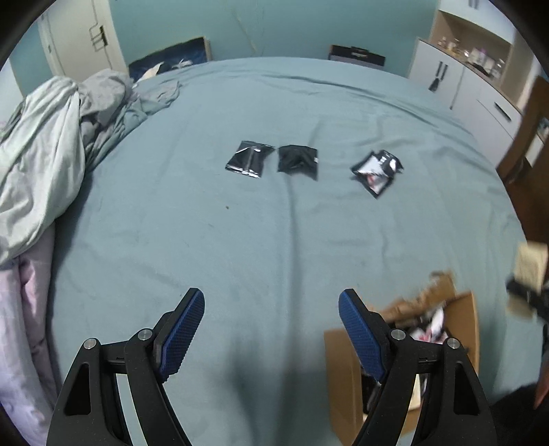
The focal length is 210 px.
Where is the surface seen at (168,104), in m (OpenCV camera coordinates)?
(-0.279, -0.346, 0.443)

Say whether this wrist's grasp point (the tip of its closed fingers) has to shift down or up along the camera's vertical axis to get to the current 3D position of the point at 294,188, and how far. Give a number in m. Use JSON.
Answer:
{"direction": "up", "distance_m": 0.101}

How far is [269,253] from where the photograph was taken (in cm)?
25.7

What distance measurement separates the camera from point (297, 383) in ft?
0.616

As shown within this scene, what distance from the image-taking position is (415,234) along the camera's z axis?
0.271 m

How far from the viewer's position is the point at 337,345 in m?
0.179

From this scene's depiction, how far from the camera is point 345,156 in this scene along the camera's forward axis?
33.6 centimetres

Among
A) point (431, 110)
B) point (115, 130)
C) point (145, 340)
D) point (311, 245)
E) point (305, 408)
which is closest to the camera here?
point (145, 340)

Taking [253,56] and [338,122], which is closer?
[338,122]

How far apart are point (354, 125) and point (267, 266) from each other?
0.352 m

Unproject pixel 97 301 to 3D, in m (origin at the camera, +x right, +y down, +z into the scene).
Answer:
(-0.256, 0.099, 0.220)

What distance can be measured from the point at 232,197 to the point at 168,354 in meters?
0.250

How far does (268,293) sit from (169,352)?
6.83 inches

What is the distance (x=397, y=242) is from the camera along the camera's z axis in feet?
0.870

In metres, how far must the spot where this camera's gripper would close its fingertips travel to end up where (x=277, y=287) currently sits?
0.111

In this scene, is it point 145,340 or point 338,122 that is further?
point 338,122

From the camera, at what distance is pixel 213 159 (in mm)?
333

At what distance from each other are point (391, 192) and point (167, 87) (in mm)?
680

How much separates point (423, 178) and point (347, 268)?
26.1cm

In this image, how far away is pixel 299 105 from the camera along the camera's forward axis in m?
0.416

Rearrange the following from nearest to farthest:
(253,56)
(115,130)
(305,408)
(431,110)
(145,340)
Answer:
1. (145,340)
2. (305,408)
3. (115,130)
4. (431,110)
5. (253,56)

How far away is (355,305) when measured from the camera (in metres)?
0.096

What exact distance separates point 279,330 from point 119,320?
212 mm

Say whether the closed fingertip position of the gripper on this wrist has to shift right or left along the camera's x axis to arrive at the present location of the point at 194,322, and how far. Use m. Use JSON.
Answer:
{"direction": "left", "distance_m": 0.040}

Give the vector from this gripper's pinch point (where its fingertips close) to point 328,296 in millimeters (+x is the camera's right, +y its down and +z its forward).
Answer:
(65, 38, 103)

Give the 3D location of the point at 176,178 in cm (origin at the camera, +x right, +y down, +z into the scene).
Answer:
(-15.7, -9.0, 31.5)

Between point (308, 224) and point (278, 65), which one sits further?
point (278, 65)
